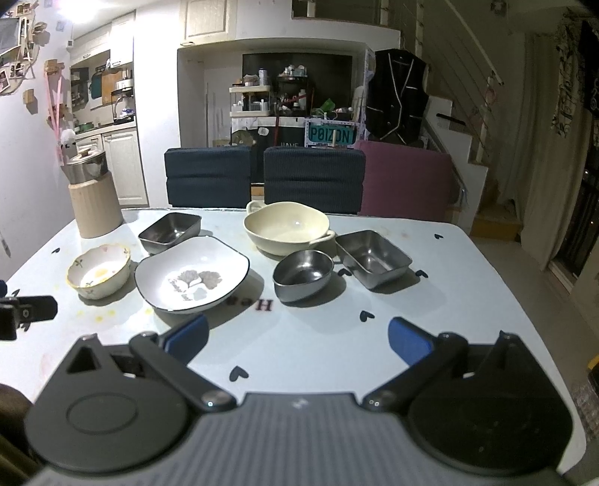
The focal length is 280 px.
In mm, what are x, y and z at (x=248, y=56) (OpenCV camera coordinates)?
(-459, -1758, 1950)

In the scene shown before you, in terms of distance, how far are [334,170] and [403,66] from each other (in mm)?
1333

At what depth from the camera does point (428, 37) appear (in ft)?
4.902

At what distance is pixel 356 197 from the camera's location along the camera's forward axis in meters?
1.102

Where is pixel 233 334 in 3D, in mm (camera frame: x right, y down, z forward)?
(-99, 113, 387)

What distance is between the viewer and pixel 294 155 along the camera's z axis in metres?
1.012

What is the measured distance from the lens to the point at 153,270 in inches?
16.60

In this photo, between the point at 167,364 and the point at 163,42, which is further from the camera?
the point at 163,42

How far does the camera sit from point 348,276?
0.511 metres

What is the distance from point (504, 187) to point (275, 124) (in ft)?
7.283

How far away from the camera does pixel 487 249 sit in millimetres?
1993

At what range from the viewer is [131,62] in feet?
5.471

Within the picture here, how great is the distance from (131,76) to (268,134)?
1.622 metres

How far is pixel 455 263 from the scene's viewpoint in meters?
0.555

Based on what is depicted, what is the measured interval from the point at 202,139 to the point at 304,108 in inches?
40.12

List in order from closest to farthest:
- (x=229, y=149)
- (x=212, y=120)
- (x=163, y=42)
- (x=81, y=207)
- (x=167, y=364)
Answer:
(x=167, y=364) → (x=81, y=207) → (x=229, y=149) → (x=163, y=42) → (x=212, y=120)

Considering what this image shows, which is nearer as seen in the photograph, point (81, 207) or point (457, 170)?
point (81, 207)

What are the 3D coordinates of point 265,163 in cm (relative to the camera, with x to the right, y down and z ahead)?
(-13.4, -35.9, 102.9)

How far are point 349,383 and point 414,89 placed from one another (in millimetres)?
2049

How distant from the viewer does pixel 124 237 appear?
0.608m

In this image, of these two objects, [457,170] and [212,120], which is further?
[212,120]

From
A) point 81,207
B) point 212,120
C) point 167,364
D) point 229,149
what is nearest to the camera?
point 167,364

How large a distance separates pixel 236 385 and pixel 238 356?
47 millimetres
